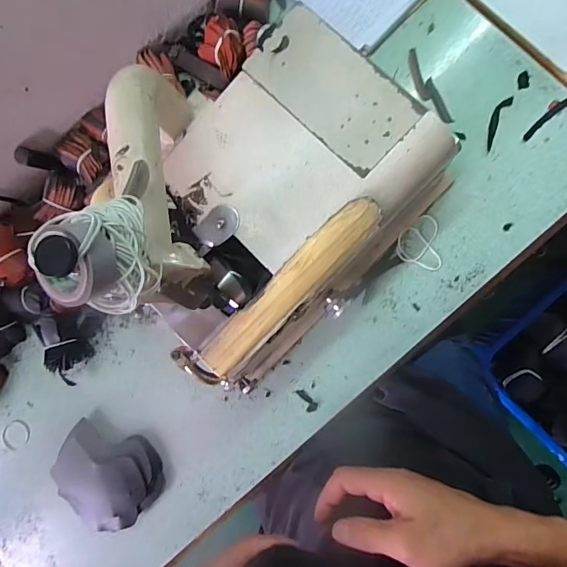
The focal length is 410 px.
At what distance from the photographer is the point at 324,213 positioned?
410 mm

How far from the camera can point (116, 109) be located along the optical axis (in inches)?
13.13

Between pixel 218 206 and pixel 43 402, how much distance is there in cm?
43.3

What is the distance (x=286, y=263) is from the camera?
414 mm

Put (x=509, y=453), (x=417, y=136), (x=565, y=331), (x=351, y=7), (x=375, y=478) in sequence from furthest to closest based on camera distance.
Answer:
1. (x=565, y=331)
2. (x=351, y=7)
3. (x=509, y=453)
4. (x=417, y=136)
5. (x=375, y=478)

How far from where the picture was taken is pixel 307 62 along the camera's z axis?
41.7 cm

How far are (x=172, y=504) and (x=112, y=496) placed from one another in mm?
85

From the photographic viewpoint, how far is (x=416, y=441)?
51.1 cm

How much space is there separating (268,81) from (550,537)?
45.7 cm

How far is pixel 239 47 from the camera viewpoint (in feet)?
1.692

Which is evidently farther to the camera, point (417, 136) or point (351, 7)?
point (351, 7)

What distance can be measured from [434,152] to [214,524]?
0.549 m

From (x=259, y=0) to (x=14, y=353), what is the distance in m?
0.615

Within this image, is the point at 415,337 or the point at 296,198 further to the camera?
the point at 415,337

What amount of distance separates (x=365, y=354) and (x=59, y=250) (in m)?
0.408

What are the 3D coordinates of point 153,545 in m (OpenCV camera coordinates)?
(-0.184, 0.370, 0.578)

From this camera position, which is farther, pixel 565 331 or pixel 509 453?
pixel 565 331

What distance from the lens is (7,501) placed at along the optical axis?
0.617 m

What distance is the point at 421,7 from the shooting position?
533 mm

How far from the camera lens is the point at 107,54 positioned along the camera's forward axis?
54.1 cm

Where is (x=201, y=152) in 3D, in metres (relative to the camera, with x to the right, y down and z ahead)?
(-0.088, -0.141, 0.438)

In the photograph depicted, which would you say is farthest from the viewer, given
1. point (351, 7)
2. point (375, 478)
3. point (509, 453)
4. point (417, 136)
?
point (351, 7)

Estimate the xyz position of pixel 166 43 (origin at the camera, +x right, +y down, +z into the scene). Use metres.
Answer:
(-0.168, -0.344, 0.585)
